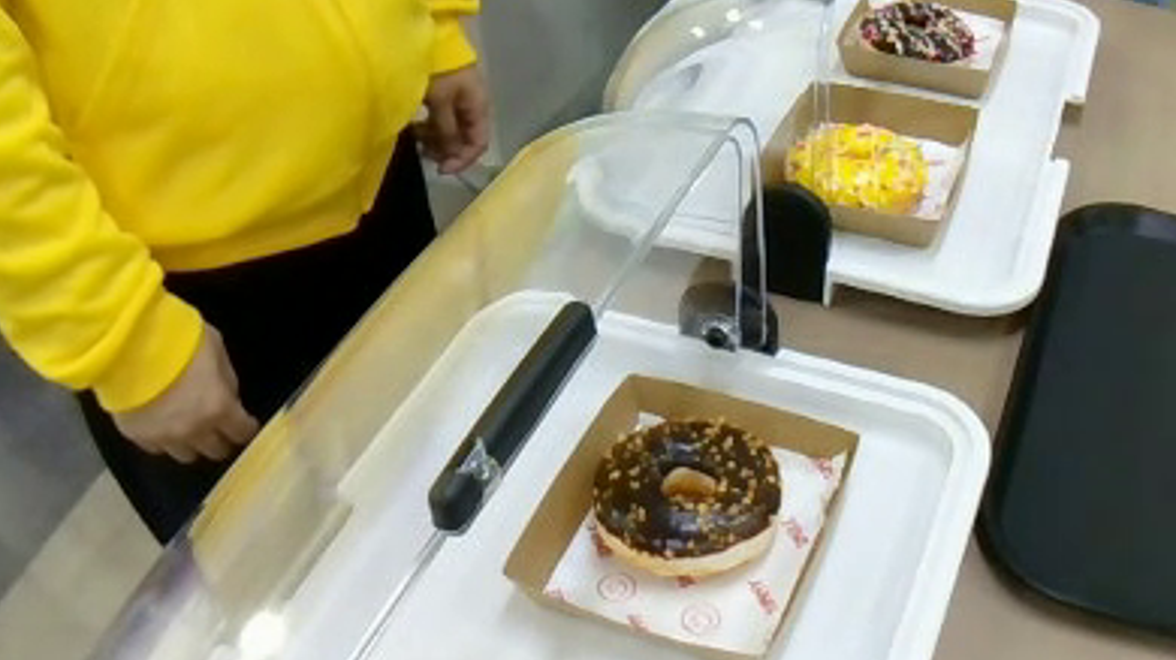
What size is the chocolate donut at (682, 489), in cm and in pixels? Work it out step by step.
Physical size ≈ 8.9 cm
Edge pixels: (595, 498), (779, 498)
Apparent size = 779 − 595 = 184 px
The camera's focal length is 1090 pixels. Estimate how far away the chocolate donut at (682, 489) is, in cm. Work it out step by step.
Depth = focal length × physical size ÷ apparent size = 1090 × 8.9 ÷ 184 = 52.7 cm
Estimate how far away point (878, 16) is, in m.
0.852
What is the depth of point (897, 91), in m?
0.778
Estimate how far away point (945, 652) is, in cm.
49.3
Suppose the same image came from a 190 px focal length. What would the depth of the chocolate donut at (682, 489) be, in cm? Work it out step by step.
Depth = focal length × physical size ÷ apparent size = 190 × 8.9 ÷ 184 = 9.2 cm
